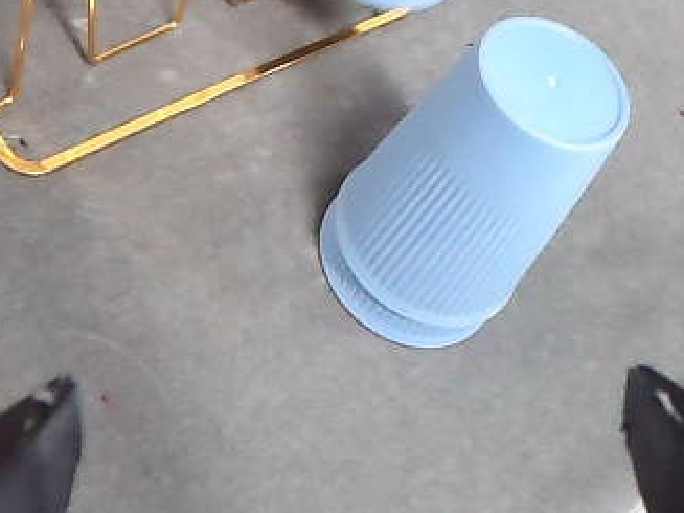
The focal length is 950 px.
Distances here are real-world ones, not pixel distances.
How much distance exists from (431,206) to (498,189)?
0.028 m

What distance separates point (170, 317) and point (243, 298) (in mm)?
30

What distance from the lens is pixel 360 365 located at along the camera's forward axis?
38.5 cm

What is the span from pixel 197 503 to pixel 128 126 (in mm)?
156

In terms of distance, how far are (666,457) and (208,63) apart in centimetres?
35.1

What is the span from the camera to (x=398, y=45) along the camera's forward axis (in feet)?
1.550

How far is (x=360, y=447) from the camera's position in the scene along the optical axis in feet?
1.212

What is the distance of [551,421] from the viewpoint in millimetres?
402

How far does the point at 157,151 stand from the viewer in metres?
0.398

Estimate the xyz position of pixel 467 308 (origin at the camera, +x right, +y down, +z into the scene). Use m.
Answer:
(0.049, 0.020, 0.374)

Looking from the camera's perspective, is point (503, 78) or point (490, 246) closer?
point (503, 78)

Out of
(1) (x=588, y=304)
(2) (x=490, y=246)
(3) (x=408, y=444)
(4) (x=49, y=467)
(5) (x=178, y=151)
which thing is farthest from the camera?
(1) (x=588, y=304)

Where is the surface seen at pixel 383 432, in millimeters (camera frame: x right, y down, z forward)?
(16, 68, 375)

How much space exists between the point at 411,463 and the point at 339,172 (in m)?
0.131

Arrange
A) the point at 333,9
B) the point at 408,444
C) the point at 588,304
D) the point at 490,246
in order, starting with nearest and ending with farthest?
1. the point at 490,246
2. the point at 408,444
3. the point at 588,304
4. the point at 333,9

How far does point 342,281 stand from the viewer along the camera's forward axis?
39.1 cm

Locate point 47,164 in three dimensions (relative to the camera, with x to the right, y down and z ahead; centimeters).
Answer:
(-11.7, -3.7, 37.8)

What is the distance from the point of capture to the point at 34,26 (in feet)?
1.330

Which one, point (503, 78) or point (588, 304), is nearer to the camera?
point (503, 78)

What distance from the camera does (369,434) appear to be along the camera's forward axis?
373 millimetres

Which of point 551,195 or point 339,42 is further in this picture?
point 339,42

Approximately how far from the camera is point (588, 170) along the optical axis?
31.7cm

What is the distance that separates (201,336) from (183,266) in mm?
30
